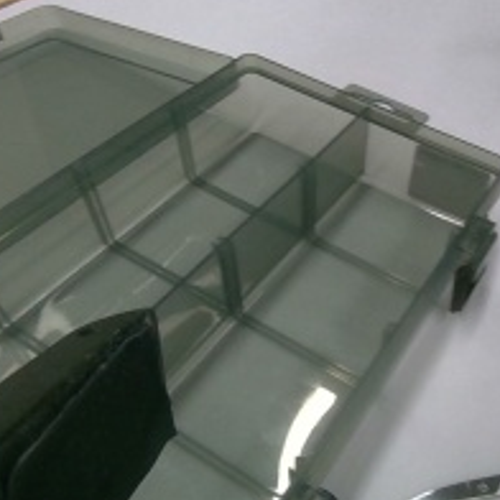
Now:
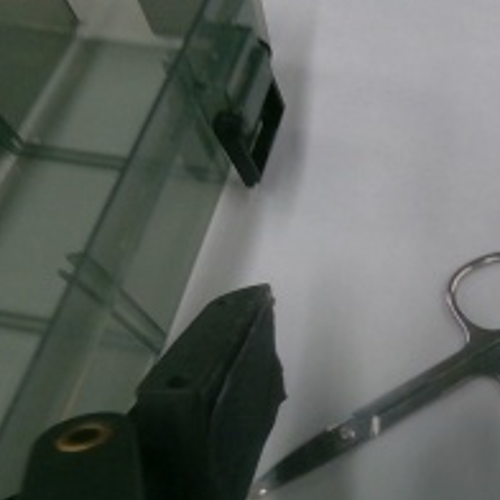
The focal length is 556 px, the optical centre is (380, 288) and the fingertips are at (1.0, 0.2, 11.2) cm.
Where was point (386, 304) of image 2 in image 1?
out of view
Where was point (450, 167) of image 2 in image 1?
out of view
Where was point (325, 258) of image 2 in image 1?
[488, 373]
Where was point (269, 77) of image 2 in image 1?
[490, 252]
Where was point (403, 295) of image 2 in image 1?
out of view
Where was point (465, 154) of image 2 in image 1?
out of view
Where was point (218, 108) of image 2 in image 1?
[463, 263]
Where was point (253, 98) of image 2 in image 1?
[482, 262]
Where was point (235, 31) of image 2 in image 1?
[487, 224]
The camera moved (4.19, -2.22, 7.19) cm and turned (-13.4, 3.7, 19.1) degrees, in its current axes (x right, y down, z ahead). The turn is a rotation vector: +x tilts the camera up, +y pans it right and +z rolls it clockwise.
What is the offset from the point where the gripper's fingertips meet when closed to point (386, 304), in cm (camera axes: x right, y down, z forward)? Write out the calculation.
Same point in image 1: out of view, so can't triangulate
Depth by eye ≈ 13.7 cm
Right of the camera = (x − centre x) × depth ÷ focal length = (386 − 380) × 13.7 ÷ 556 = 0.1 cm
Down from the camera = (y − centre y) × depth ÷ focal length = (304 − 288) × 13.7 ÷ 556 = 0.4 cm
From the fingertips = (right, down, depth) − fingertips = (0.1, 0.4, 13.7) − (1.0, 0.2, 11.2) = (-0.9, 0.2, 2.5) cm
Would the fingertips close on that exact spot? no
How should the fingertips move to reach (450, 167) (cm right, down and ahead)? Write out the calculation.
Same point in image 1: out of view, so can't triangulate
Depth by eye ≈ 15.5 cm
Right of the camera = (x − centre x) × depth ÷ focal length = (450 − 380) × 15.5 ÷ 556 = 2.0 cm
Down from the camera = (y − centre y) × depth ÷ focal length = (167 − 288) × 15.5 ÷ 556 = -3.4 cm
From the fingertips = (right, down, depth) − fingertips = (2.0, -3.4, 15.5) − (1.0, 0.2, 11.2) = (1.0, -3.6, 4.3) cm
Would the fingertips close on that exact spot? no
